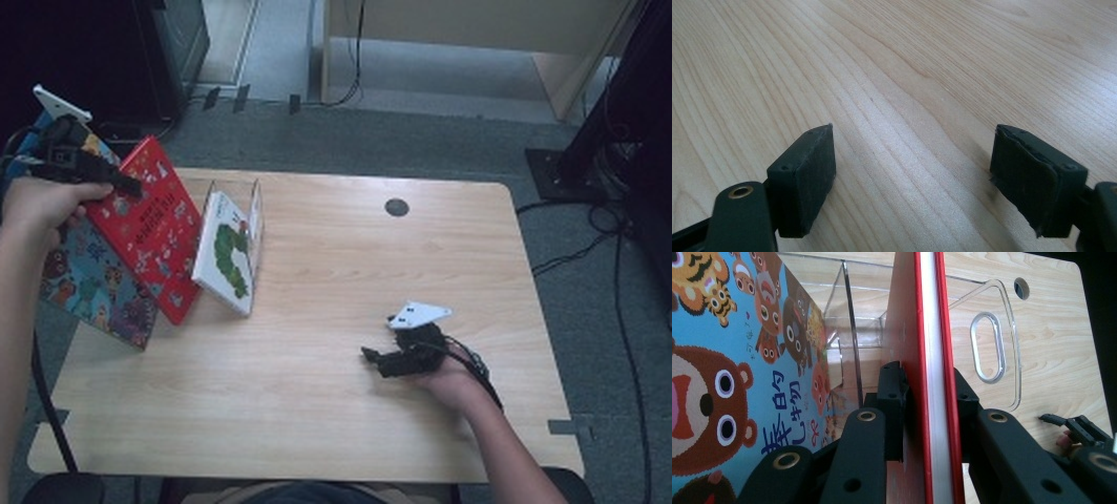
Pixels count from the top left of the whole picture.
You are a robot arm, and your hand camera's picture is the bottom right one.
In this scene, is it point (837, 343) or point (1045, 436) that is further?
point (1045, 436)

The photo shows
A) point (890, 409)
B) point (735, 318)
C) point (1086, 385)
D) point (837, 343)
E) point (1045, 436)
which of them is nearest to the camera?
point (890, 409)

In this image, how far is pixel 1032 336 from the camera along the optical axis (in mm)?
482

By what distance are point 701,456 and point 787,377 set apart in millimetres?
83

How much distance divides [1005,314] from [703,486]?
10.08 inches

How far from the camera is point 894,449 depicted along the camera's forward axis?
3.36 inches

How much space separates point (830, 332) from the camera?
10.90 inches

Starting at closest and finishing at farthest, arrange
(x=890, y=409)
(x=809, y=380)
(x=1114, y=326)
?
(x=890, y=409) < (x=809, y=380) < (x=1114, y=326)

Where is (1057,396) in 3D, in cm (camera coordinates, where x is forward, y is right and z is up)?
(49.5, 35.8, -4.0)

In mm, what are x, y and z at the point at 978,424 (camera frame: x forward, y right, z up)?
(73, 27, -15)

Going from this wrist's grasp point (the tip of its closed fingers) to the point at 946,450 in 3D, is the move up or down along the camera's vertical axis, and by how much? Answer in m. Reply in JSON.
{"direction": "down", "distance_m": 0.021}

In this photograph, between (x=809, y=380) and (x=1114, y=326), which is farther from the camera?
(x=1114, y=326)

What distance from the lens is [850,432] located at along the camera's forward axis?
0.07 m

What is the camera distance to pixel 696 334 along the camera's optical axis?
79mm

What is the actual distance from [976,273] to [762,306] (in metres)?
0.41

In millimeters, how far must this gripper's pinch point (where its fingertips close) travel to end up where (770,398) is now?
81

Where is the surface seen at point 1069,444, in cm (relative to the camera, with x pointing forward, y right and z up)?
(46.0, 35.7, -13.6)

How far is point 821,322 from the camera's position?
26.5 centimetres

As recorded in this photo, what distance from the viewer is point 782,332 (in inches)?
5.94

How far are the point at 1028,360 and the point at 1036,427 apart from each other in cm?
13.7

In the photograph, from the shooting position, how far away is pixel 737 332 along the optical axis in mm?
102

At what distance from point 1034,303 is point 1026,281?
0.05 meters

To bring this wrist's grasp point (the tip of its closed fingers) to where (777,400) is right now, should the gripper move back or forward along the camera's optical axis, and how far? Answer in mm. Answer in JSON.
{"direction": "forward", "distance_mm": 24}

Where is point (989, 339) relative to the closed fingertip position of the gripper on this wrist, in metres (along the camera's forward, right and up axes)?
(0.312, 0.168, 0.073)

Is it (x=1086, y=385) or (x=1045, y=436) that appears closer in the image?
(x=1045, y=436)

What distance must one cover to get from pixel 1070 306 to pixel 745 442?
710 millimetres

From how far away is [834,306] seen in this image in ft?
0.79
